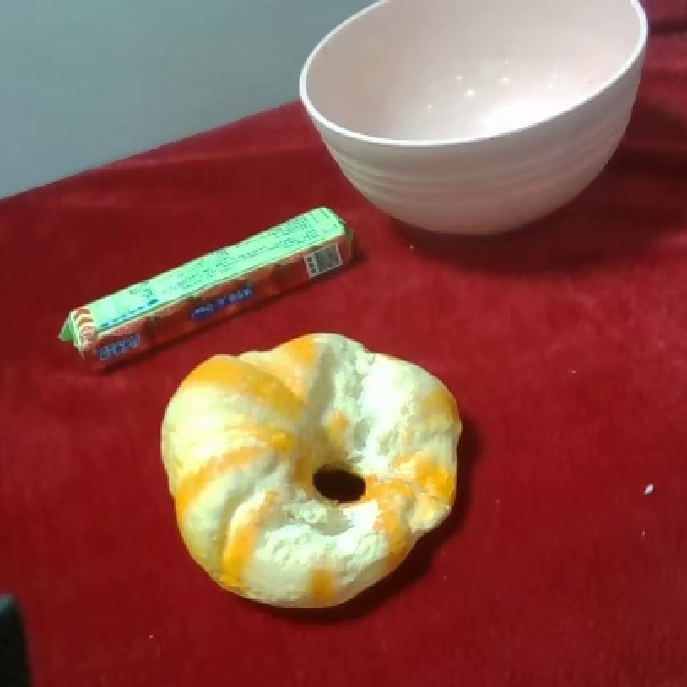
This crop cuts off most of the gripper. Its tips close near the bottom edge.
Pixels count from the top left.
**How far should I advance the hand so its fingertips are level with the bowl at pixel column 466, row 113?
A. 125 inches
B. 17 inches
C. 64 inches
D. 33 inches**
B

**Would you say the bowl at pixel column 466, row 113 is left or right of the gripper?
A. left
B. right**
B

